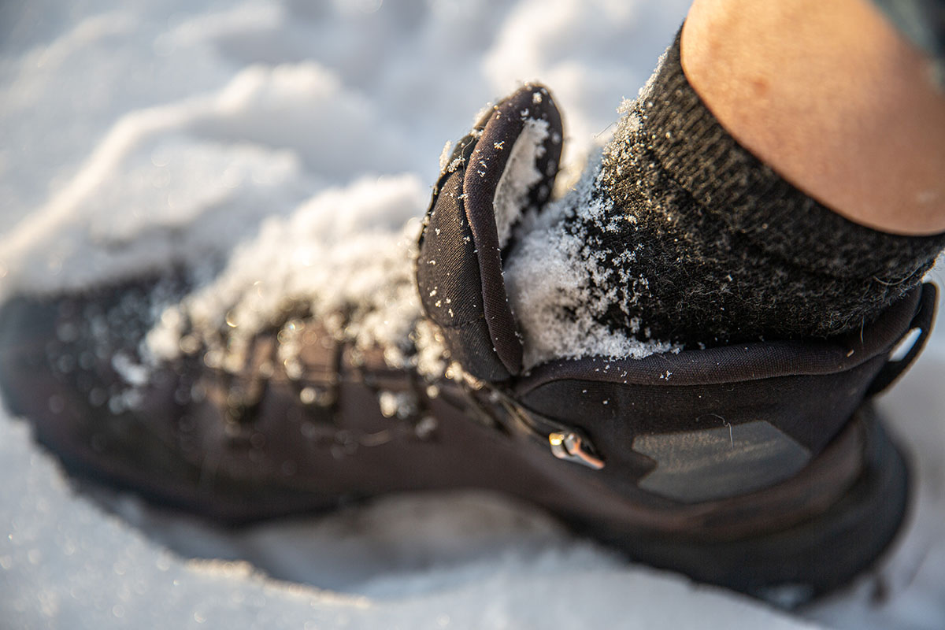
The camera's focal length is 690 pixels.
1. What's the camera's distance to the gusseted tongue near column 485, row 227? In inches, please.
8.1
